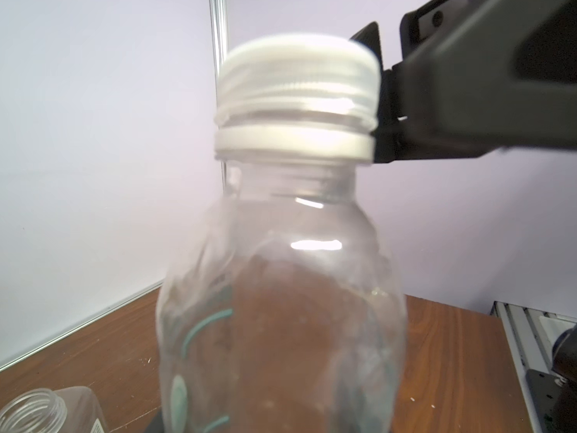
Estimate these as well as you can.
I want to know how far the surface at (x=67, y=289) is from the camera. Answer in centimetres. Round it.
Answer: ~46 cm.
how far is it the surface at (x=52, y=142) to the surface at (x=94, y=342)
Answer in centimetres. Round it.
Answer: ~34 cm.
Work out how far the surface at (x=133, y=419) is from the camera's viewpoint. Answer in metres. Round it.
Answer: ~0.30 m.
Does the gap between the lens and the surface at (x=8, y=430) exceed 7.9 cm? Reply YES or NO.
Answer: YES.
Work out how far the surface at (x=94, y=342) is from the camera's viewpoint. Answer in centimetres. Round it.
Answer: ~42 cm.
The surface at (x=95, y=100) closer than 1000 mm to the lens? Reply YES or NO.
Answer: YES.
